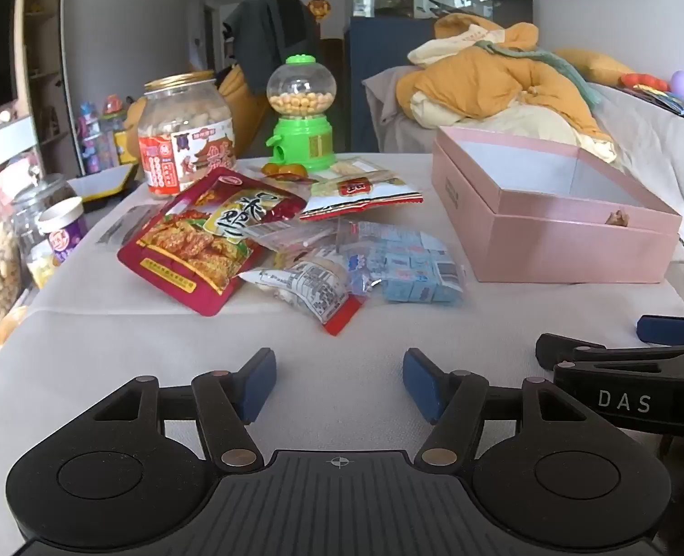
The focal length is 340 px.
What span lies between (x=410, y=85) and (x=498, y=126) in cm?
39.9

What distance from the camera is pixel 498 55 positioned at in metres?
0.888

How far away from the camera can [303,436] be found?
0.133 meters

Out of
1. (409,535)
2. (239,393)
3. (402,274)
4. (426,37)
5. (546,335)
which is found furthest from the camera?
(426,37)

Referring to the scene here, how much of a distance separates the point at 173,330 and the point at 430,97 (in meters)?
1.049

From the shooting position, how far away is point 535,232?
19.4 cm

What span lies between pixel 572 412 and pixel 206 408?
9.5 centimetres

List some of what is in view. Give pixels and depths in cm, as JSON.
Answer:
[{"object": "white-clothed tabletop", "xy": [156, 340], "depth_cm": 17.6}, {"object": "open pink cardboard box", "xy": [564, 250], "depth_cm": 20.0}]

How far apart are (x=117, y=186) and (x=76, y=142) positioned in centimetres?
189.4

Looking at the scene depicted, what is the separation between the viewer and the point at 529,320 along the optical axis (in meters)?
0.187

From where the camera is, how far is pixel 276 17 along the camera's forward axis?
1056 millimetres

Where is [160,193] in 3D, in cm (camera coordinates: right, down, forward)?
(-21.0, -9.8, 34.7)

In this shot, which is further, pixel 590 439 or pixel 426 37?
pixel 426 37

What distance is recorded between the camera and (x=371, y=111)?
1.438 m

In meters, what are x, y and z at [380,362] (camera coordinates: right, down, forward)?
(0.019, 0.042, 0.167)

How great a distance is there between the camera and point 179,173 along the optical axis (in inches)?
13.03

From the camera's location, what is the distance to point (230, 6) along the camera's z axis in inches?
154.93
